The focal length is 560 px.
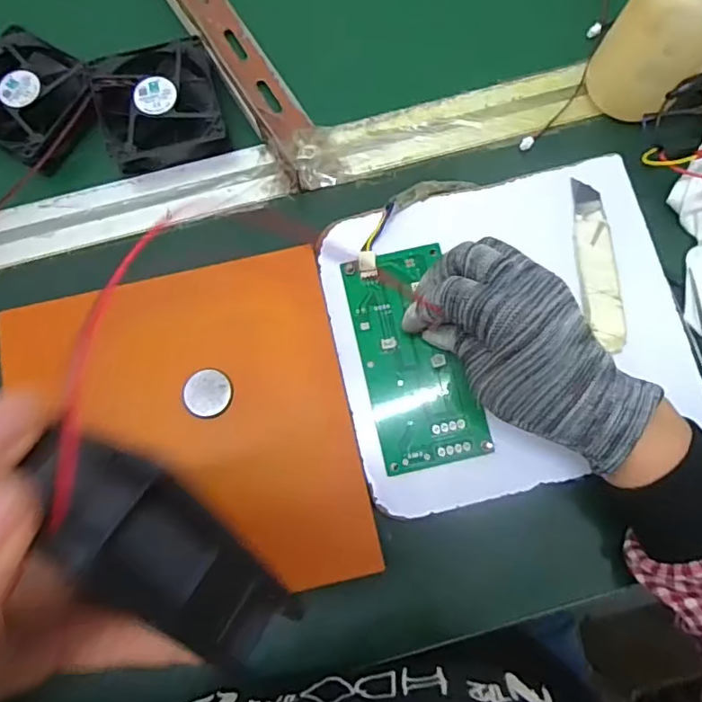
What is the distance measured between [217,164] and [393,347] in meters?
0.185

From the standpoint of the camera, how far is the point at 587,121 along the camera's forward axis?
38.5cm

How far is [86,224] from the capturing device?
0.389 meters

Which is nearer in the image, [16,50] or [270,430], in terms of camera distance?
[270,430]

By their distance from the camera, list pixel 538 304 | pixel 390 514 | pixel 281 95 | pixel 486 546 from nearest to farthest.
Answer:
pixel 538 304, pixel 390 514, pixel 486 546, pixel 281 95

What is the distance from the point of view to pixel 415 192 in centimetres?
36.1

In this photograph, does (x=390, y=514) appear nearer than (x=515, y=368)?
No

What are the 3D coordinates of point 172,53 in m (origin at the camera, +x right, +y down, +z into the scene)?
(-0.123, -0.205, 0.384)

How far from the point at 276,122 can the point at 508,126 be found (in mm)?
164

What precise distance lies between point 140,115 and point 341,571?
318 millimetres

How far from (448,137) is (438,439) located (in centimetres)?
21.5

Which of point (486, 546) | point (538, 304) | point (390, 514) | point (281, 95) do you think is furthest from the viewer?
point (281, 95)

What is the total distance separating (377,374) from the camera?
1.119 ft

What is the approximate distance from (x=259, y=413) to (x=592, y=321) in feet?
0.691

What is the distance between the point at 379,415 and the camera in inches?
13.31

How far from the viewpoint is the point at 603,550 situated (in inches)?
13.91

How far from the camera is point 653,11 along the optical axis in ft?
1.054

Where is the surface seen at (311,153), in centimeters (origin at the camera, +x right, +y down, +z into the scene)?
(-2.7, -13.6, 38.1)

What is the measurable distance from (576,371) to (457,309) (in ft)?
0.217

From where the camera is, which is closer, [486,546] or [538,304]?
[538,304]

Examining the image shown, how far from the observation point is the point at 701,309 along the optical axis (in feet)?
1.159

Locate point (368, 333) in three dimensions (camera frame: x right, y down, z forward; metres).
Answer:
(0.011, -0.011, 0.346)

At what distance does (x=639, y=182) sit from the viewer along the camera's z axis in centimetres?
35.8
